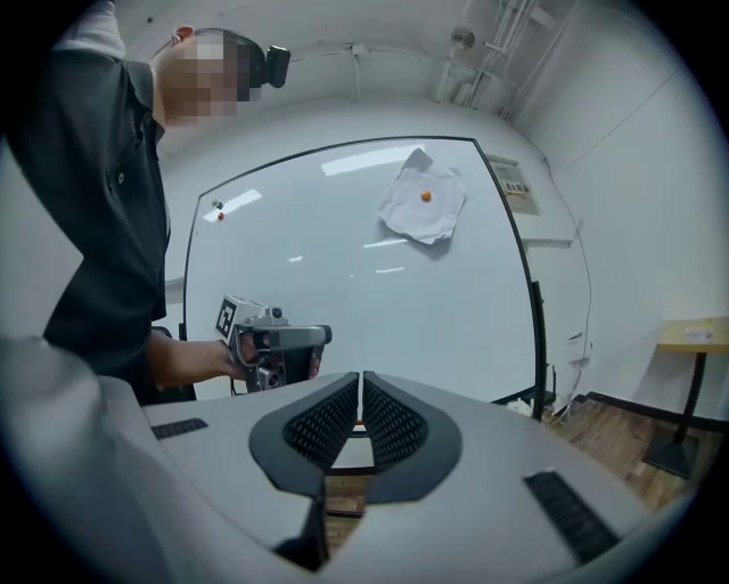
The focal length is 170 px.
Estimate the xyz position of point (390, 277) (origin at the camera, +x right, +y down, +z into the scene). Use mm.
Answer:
(61, -30, 436)

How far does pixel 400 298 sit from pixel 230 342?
1.190ft

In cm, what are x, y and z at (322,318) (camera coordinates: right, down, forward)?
(-11.2, 7.6, 43.8)

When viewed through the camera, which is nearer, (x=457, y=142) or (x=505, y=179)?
(x=457, y=142)

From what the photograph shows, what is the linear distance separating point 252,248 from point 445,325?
613mm

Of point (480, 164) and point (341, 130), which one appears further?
point (341, 130)

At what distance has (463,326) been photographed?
406mm

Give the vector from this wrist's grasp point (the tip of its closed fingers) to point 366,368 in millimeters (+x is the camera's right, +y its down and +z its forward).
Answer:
(7, 147, 306)

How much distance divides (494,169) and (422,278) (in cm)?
139.2

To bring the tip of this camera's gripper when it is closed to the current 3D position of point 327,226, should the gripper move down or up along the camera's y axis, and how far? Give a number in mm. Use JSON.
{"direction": "up", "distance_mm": 233}

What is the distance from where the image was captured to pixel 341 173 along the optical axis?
49.2 cm

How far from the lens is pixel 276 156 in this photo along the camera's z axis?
0.540 m

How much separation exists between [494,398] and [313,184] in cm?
85.0

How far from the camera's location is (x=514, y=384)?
1.217ft

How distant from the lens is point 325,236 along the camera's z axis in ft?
1.528

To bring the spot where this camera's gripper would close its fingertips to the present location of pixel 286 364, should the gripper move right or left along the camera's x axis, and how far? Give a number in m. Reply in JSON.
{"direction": "left", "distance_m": 0.109}

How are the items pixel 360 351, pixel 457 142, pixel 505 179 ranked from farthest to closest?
pixel 505 179 > pixel 457 142 > pixel 360 351

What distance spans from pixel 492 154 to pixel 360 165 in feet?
4.573

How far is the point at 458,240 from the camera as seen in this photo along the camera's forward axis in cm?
43.4

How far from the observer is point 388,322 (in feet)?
1.387

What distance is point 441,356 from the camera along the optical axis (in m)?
0.401

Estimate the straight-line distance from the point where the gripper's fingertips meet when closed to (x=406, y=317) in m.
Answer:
0.332

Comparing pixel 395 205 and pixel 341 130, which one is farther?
pixel 341 130

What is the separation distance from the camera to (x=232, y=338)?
20.6 centimetres

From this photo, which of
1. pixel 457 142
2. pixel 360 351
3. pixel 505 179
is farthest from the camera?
pixel 505 179

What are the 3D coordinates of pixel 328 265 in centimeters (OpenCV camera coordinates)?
(-10.1, -6.6, 45.4)

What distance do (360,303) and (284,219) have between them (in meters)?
0.355
